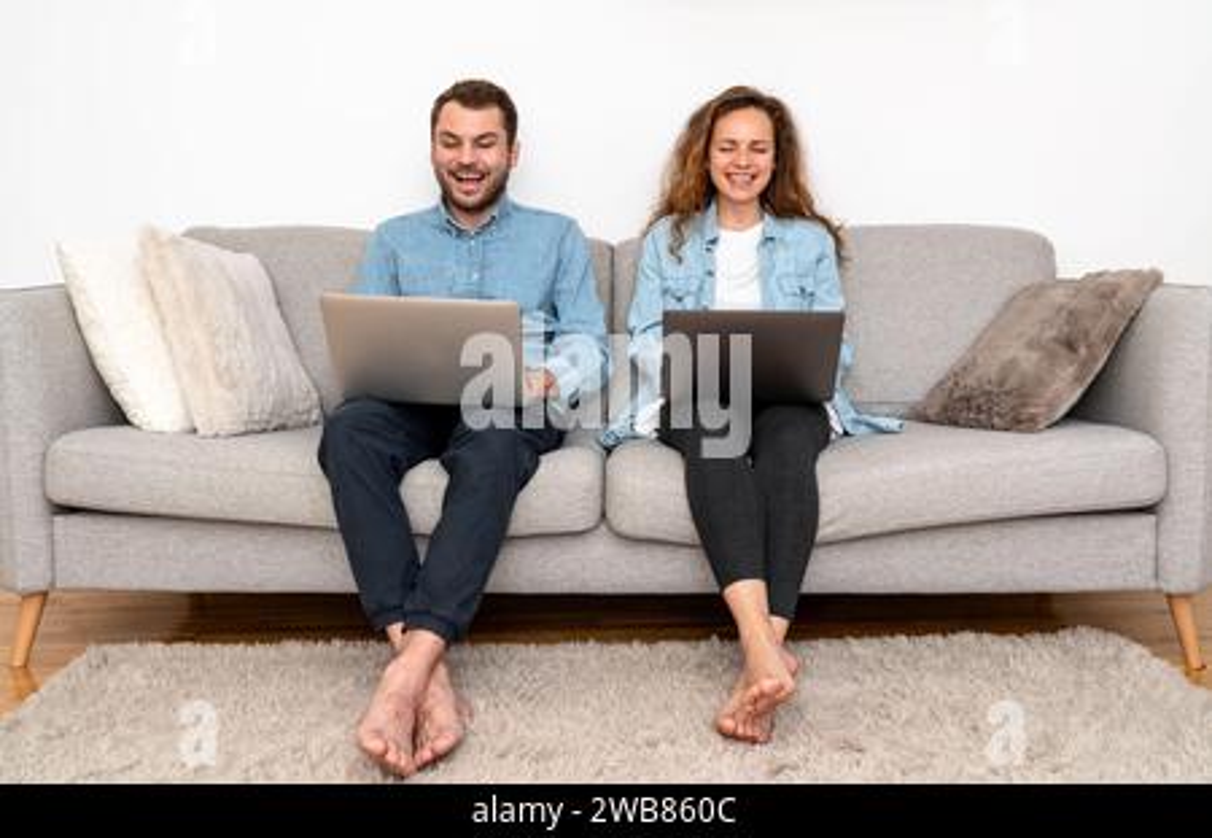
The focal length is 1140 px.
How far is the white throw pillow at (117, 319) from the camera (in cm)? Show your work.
Edges: (94, 236), (151, 432)
Real size ≈ 36.9 cm
Apparent size = √((151 − 94)² + (432 − 236)²) = 204 px
Depth = focal length × real size / apparent size = 1140 × 36.9 / 204 = 206.2 cm
